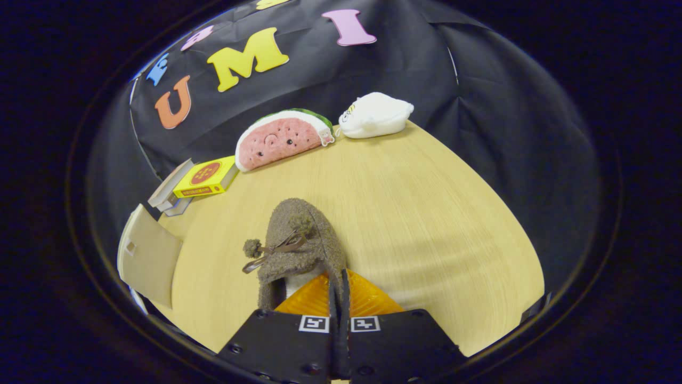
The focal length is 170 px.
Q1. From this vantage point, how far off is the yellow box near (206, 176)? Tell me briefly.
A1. Seen from the camera, the yellow box near (206, 176) lies at a depth of 42.1 cm.

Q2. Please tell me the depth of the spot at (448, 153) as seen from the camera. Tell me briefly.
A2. The spot at (448, 153) is at a depth of 31.3 cm.

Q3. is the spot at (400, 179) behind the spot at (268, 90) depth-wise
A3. No.

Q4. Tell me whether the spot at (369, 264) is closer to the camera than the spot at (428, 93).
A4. Yes.

